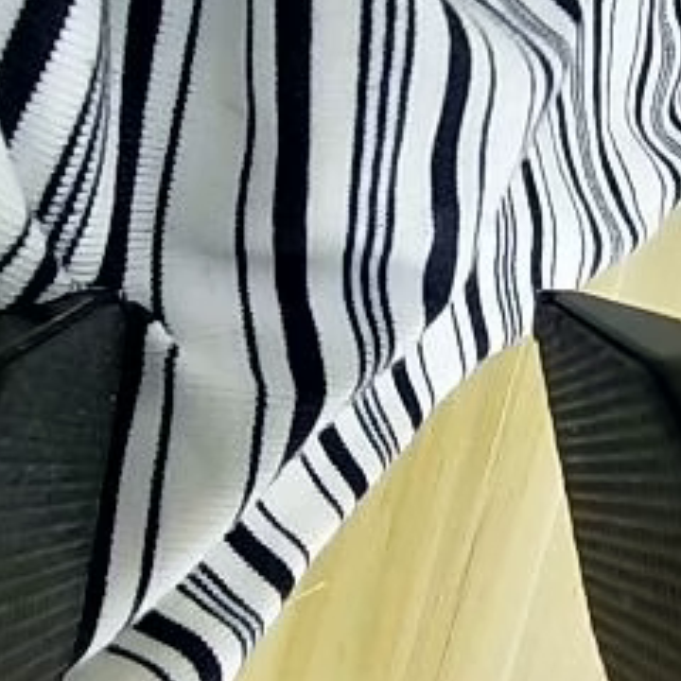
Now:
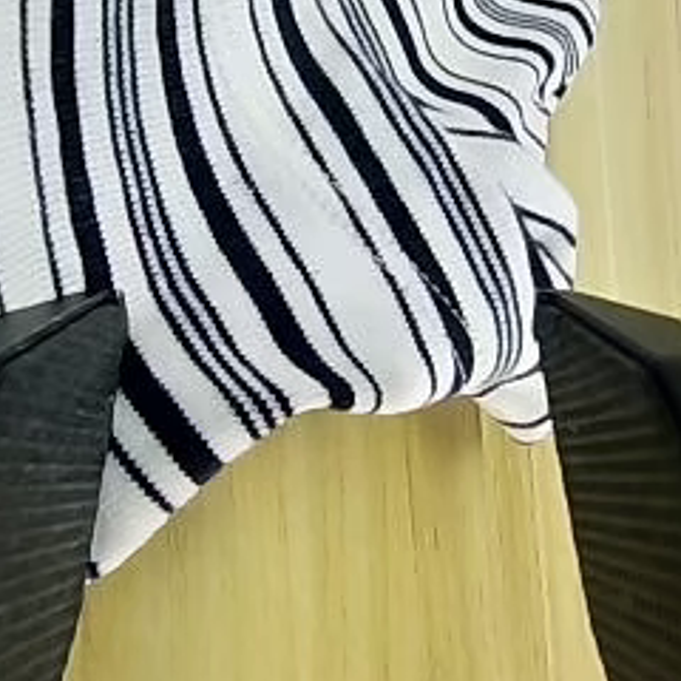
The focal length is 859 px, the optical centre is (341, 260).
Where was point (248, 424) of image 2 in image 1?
moved
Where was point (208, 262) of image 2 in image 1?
moved
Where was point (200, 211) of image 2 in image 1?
moved
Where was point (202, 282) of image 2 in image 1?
moved
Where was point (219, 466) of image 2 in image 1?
moved
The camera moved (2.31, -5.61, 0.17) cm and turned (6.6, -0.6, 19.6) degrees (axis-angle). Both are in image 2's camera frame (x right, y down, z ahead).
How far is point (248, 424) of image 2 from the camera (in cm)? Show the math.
In image 1: it moved, so can't triangulate
Depth by eye ≈ 11.6 cm
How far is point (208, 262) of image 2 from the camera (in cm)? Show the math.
In image 1: it moved, so can't triangulate
Depth by eye ≈ 10.9 cm
